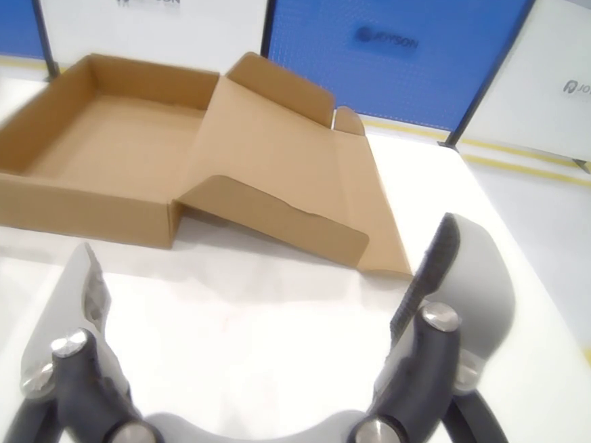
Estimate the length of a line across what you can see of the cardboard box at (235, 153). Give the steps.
Actual size: about 48.9 cm
Edges: (3, 126), (376, 170)
Size in the image = sqrt((376 - 3)^2 + (170 - 126)^2) = 376 px
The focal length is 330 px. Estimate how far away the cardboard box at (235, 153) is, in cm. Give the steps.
Distance from the camera = focal length * actual size / size in the image = 330 * 48.9 / 376 = 42.9 cm
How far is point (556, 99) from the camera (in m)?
2.222
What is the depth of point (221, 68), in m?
2.254
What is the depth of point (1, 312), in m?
0.272
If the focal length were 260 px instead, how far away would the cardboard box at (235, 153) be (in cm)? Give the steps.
Distance from the camera = focal length * actual size / size in the image = 260 * 48.9 / 376 = 33.8 cm
